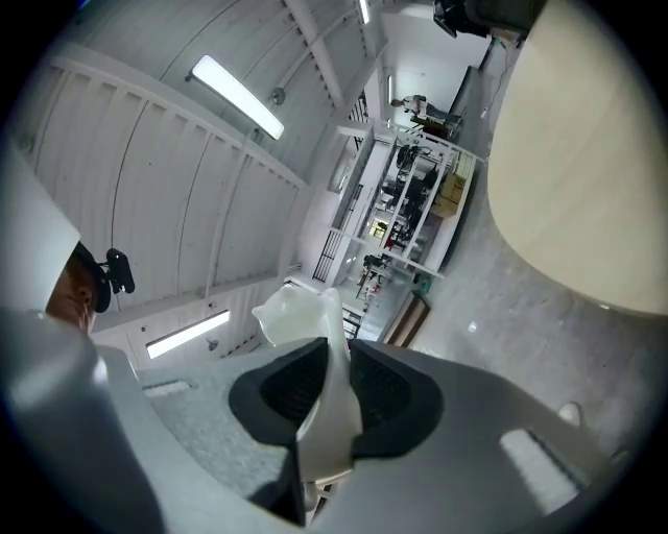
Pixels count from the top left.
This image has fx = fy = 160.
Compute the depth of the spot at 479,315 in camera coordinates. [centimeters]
Looks like 104.2 cm.

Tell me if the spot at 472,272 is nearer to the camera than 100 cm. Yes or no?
no

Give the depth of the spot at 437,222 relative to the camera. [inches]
It's 99.3 in away.

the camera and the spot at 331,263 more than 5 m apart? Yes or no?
yes

